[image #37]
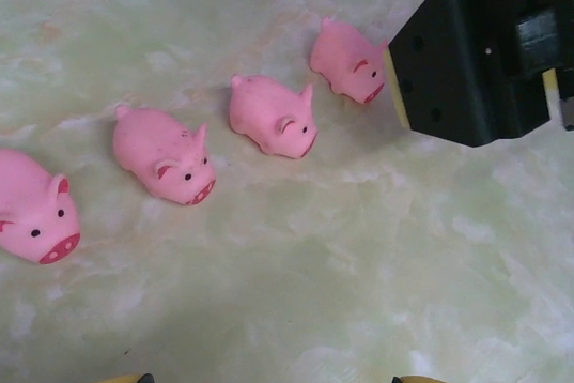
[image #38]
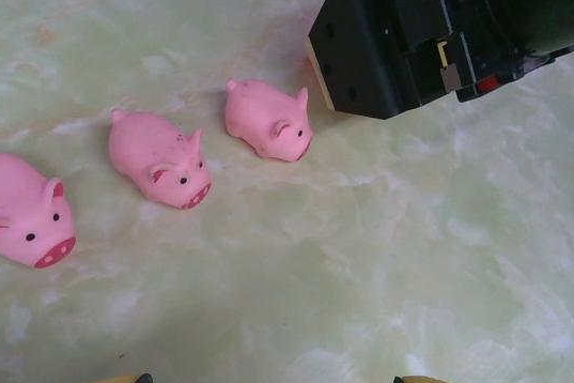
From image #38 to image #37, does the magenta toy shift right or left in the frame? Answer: left
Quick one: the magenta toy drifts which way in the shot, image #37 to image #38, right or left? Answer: right
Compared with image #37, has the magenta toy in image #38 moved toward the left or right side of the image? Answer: right
